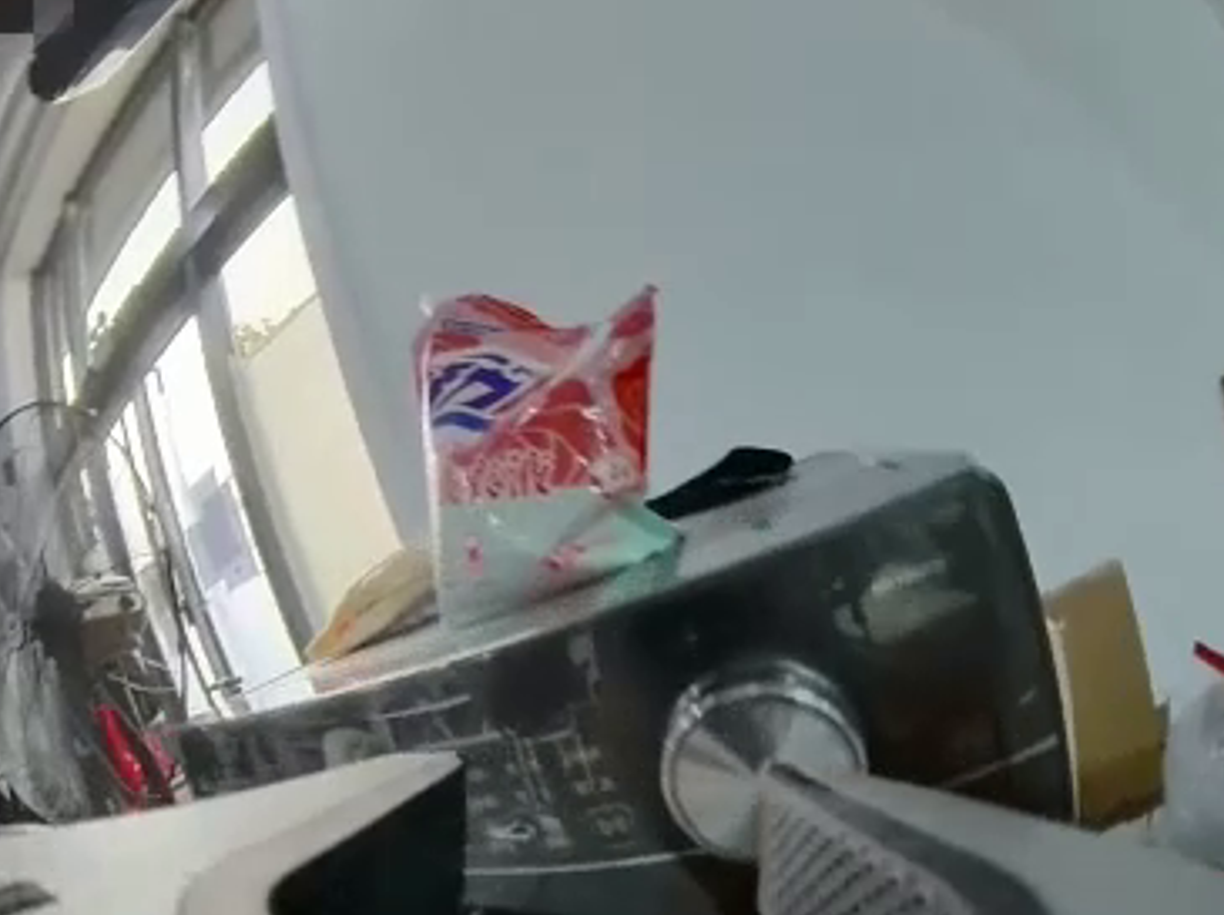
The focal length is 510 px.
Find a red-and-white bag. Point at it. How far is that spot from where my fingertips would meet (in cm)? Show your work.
Where the fingertips would meet: at (595, 757), depth ≈ 10.7 cm
Red-and-white bag: at (541, 440), depth ≈ 28.2 cm
Ahead = object depth − fingertip depth = 28.2 − 10.7 = 17.5 cm
Right of the fingertips ≈ -4.1 cm
Down from the fingertips ≈ -9.7 cm
Straight-line distance = √(ahead² + right² + down²) = √(17.5² + (-4.1)² + (-9.7)²) = 20.4 cm
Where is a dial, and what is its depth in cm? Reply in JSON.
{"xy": [762, 749], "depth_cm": 15.2}
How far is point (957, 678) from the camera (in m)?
0.146
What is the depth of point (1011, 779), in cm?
14.4
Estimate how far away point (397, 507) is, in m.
1.136
